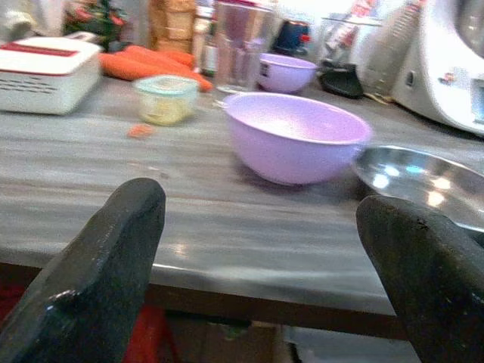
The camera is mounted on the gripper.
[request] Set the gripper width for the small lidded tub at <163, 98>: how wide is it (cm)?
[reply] Approximately 7.8 cm.
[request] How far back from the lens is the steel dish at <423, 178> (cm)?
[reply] Approximately 32.9 cm.
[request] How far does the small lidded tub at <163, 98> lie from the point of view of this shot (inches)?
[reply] Approximately 14.5 in.
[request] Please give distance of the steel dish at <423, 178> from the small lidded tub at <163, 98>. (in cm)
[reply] Approximately 30.8 cm.
